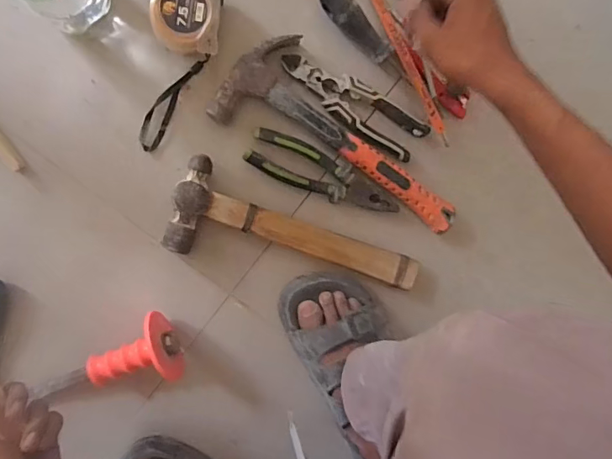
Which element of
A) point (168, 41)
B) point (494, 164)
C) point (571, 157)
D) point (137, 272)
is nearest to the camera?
point (571, 157)

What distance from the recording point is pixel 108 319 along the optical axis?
0.53 meters

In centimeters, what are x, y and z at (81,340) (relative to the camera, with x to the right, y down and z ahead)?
(-25.7, 12.6, 52.1)

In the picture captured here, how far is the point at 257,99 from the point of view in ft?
1.73

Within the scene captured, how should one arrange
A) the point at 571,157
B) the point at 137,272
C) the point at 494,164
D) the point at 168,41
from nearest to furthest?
1. the point at 571,157
2. the point at 168,41
3. the point at 137,272
4. the point at 494,164

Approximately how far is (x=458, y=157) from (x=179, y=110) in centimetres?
33.7

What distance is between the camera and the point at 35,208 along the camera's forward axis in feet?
1.63

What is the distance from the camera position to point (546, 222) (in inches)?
24.55

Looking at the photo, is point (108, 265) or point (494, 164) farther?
point (494, 164)

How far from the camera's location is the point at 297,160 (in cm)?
56.1

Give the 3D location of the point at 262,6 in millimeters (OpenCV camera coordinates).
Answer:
(-49, -252, 527)

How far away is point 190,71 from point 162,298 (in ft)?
0.86

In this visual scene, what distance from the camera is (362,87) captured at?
1.798 ft

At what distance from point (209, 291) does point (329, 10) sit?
0.35m

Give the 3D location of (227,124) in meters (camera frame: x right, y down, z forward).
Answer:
(-0.090, -0.119, 0.531)

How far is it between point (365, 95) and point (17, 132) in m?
0.39

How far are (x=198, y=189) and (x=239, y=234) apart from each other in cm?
8.1

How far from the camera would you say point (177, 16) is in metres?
0.47

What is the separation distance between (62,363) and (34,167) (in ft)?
0.73

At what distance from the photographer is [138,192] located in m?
0.52

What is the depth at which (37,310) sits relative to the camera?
1.663ft

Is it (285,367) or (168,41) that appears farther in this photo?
(285,367)

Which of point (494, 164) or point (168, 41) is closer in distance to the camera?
point (168, 41)
